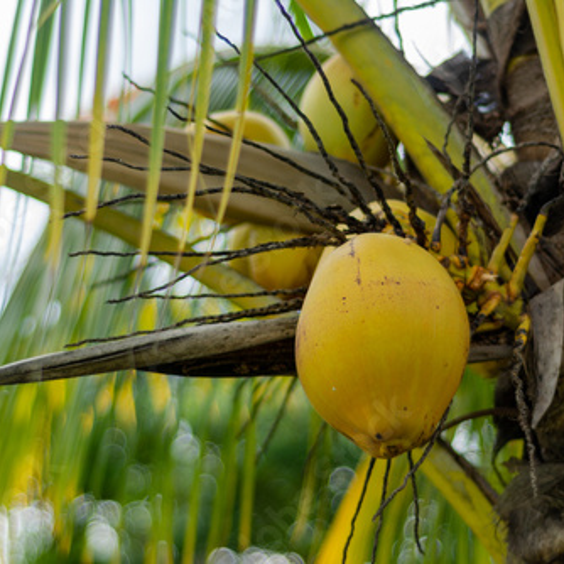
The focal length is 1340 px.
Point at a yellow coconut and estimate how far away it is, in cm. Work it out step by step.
Position in the image: (382, 343)
Edges: (379, 233), (385, 456)
Span in the image = √((385 - 379)² + (456 - 233)²) = 223 px
Actual span ≈ 21.5 cm
Distance from the camera = focal length · actual span / span in the image = 1340 · 21.5 / 223 = 129.2 cm
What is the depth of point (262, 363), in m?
1.49
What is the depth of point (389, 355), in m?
1.26
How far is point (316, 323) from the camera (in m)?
1.31
